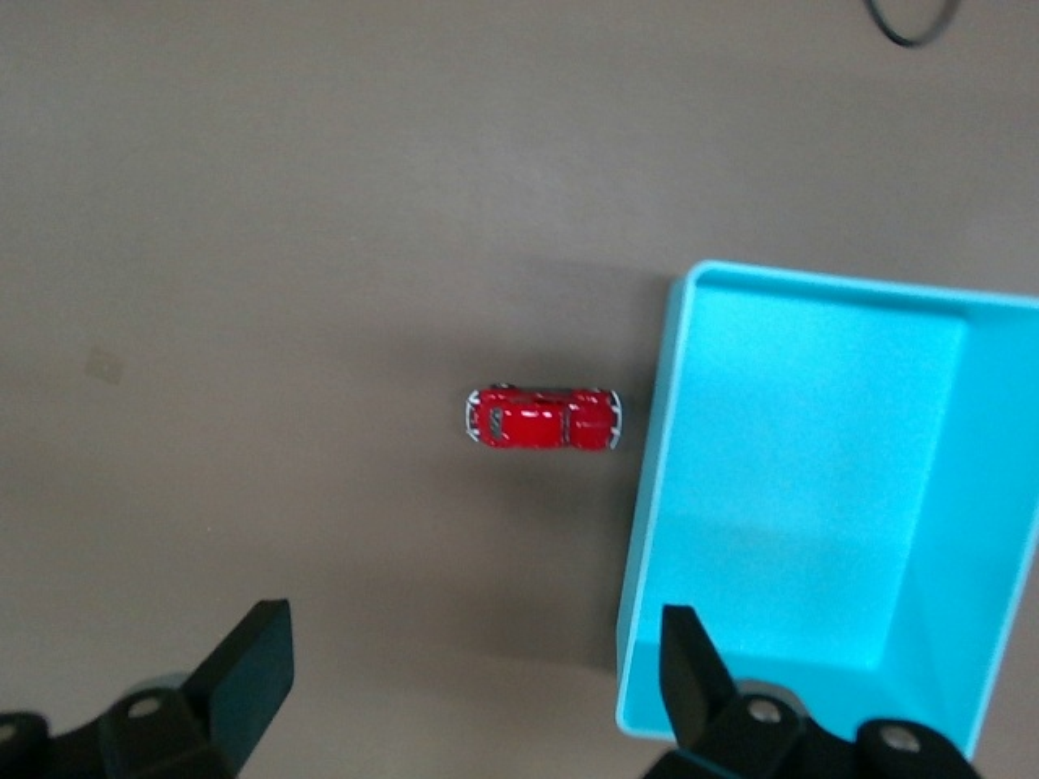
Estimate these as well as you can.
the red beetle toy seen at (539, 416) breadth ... 4.5 cm
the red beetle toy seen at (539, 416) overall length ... 11.7 cm
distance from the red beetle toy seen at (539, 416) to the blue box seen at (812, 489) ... 22.4 cm
